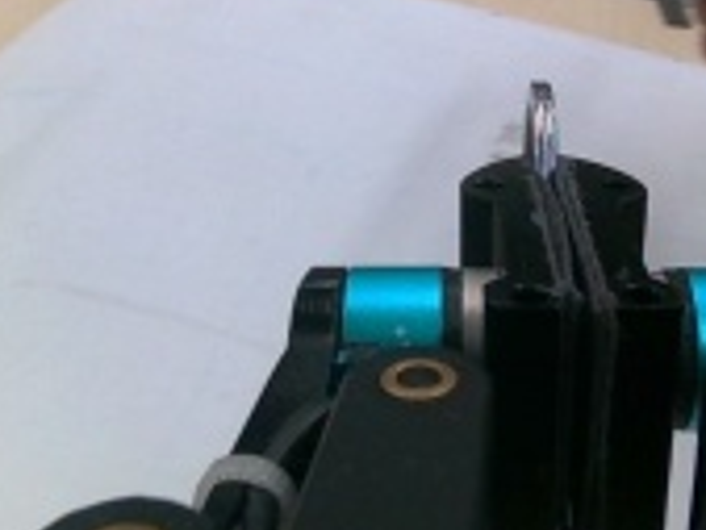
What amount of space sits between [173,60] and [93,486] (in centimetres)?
28.0

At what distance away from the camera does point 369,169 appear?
19.09 inches

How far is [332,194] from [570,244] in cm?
37.8

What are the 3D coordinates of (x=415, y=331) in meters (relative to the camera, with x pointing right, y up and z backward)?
(0.006, -0.006, -0.086)

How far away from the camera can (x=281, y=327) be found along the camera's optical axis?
403 millimetres

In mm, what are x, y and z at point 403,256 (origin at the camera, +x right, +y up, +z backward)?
(25, 4, -438)

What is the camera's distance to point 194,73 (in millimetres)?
533

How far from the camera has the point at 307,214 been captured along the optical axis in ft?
1.491

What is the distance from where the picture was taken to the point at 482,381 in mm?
72

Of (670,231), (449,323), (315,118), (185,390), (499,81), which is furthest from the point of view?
(499,81)

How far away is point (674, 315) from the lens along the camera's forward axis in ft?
0.260

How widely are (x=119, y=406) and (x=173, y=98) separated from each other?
8.17 inches

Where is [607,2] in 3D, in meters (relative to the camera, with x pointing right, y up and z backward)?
(0.196, 0.202, -0.668)

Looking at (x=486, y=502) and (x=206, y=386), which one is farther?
(x=206, y=386)

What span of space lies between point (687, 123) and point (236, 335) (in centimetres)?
31.8

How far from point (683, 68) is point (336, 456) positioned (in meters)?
0.589

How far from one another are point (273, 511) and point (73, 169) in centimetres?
42.5

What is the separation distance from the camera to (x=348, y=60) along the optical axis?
0.558 meters

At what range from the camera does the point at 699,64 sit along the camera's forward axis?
0.604 metres

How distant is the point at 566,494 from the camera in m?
0.086

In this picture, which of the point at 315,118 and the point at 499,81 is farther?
the point at 499,81

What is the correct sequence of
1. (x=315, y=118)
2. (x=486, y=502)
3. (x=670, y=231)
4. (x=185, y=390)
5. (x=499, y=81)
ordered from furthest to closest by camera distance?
(x=499, y=81) > (x=315, y=118) > (x=670, y=231) > (x=185, y=390) > (x=486, y=502)

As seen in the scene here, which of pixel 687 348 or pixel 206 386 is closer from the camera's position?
pixel 687 348
